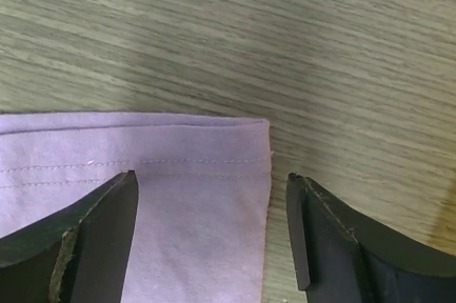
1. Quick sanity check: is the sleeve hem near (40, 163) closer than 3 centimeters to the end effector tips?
no
